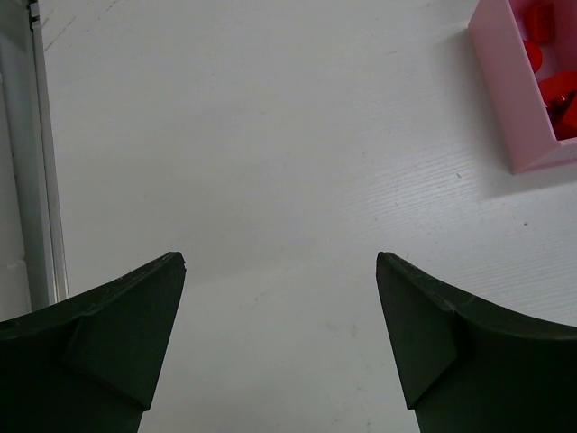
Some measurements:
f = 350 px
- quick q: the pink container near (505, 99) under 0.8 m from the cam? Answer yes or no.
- Yes.
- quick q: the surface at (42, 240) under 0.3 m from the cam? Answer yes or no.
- No.
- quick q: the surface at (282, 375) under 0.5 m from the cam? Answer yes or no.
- Yes.
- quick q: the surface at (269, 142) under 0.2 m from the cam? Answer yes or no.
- No.
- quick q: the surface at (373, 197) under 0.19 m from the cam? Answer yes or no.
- No.
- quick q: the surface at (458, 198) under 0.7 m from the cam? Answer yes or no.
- Yes.
